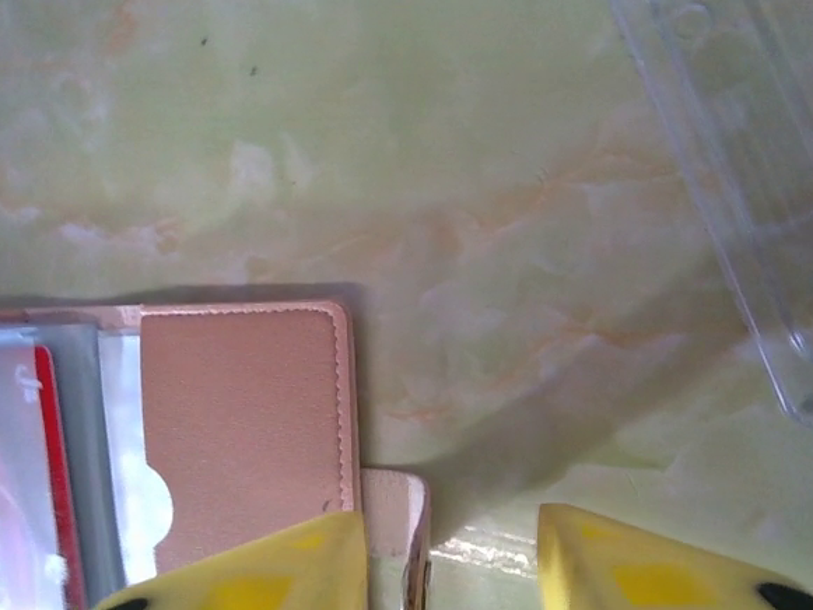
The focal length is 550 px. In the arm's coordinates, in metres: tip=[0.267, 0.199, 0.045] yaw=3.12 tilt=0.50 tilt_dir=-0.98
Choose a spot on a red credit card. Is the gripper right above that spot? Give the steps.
Red credit card: pixel (37, 585)
Spot straight below the gripper: (492, 474)
Gap right in the image ≈ -0.134 m
Gap up in the image ≈ -0.041 m
Image right, in the arm's axes = (cos(yaw), sin(yaw)) = (cos(3.12), sin(3.12)) = (-1.000, 0.022)
Image up, in the arm's axes = (-sin(yaw), cos(yaw)) = (-0.022, -1.000)
Move = gap right × image right + gap up × image up = -0.134 × (-1.000, 0.022) + (-0.041) × (-0.022, -1.000) = (0.135, 0.038) m
Target = tip + move = (0.267, 0.199) + (0.135, 0.038) = (0.402, 0.237) m
Distance to move = √(0.135² + 0.038²) = 0.140 m
Lined up (within 0.02 m)? 0.140 ≥ 0.02, so no
